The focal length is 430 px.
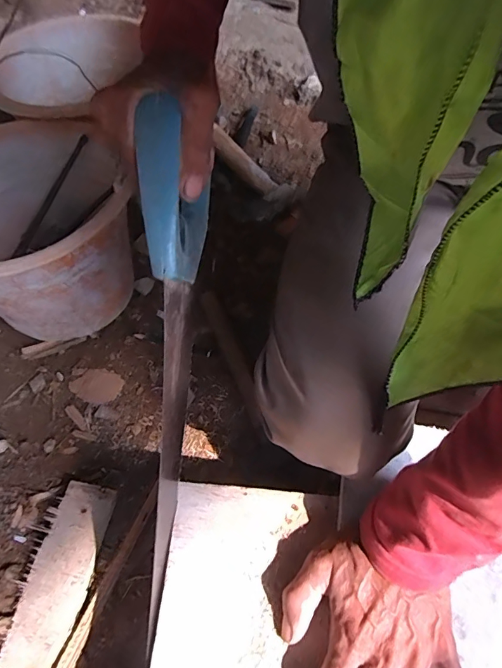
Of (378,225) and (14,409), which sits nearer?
(378,225)

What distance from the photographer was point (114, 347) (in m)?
0.642

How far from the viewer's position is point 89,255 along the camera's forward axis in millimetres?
515

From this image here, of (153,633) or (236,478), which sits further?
(236,478)

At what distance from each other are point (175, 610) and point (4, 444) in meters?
0.336

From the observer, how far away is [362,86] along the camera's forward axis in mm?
214

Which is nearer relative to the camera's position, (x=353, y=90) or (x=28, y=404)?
(x=353, y=90)

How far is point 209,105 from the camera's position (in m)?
0.296

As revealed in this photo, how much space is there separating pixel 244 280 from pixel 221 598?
1.541ft

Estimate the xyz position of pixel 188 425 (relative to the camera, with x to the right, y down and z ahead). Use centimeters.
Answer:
(-8.5, 12.3, 57.8)

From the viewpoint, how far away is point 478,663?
1.088 feet

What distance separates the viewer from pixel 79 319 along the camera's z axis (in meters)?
0.591

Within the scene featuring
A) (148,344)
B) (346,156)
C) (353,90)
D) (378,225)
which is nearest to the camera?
(353,90)

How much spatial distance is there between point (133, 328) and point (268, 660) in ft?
1.544

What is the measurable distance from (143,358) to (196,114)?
40.2 cm

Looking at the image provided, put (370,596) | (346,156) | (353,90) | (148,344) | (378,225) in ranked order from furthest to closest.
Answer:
(148,344) → (346,156) → (370,596) → (378,225) → (353,90)

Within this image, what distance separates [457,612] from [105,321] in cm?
54.1

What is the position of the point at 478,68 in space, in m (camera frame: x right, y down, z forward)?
(0.091, -0.106, 0.173)

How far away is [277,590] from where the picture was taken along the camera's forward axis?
35.6 centimetres

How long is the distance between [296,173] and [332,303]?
1.943ft

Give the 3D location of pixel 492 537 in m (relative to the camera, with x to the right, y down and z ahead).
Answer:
(0.154, 0.129, 0.272)

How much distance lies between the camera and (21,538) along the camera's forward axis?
48.5 cm

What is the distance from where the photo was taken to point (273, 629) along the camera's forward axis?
342 millimetres
